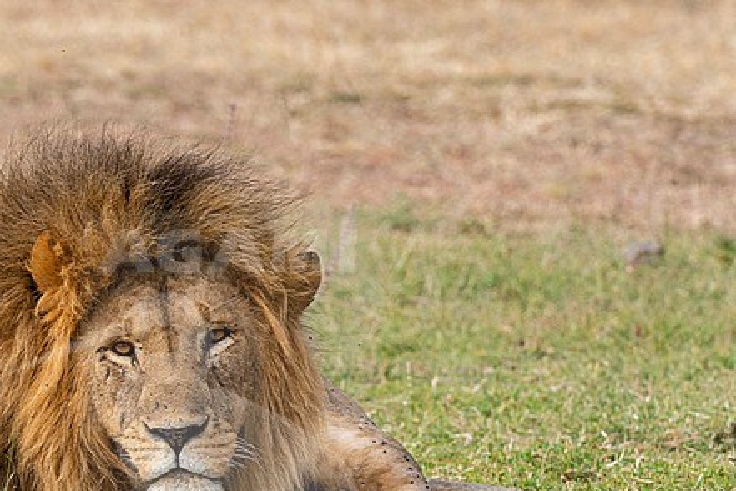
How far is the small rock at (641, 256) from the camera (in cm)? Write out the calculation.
Opposite edges: (623, 257), (665, 249)
Actual span ≈ 22.6 cm
Span in pixels = sqrt((665 - 623)^2 + (257 - 249)^2) = 43 px
Focal length ≈ 3390 px
Depth = focal length * actual span / span in pixels = 3390 * 22.6 / 43 = 1781.7 cm
